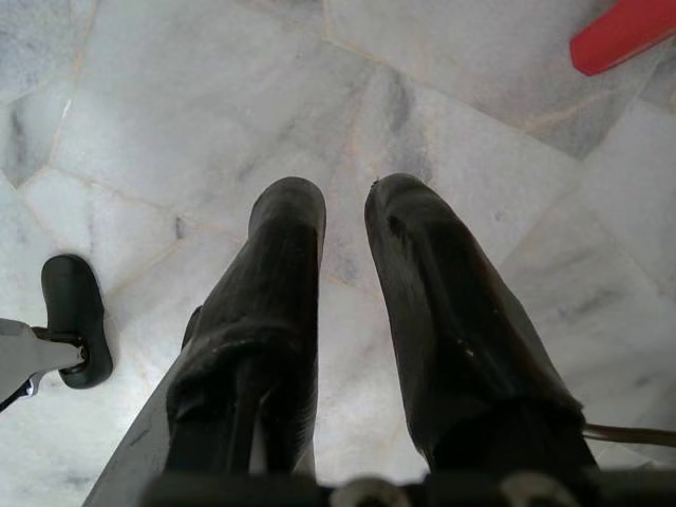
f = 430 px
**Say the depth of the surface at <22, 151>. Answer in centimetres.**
59.0 cm

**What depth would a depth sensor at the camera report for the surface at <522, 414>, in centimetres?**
7.9 cm

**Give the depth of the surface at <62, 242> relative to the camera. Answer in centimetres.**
60.6 cm

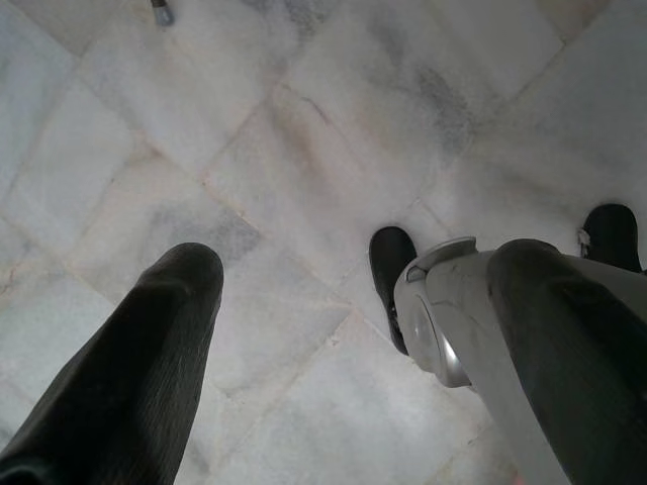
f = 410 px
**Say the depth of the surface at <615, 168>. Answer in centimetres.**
56.8 cm

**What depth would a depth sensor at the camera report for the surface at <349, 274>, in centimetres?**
61.2 cm

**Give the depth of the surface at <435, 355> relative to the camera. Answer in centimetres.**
29.4 cm

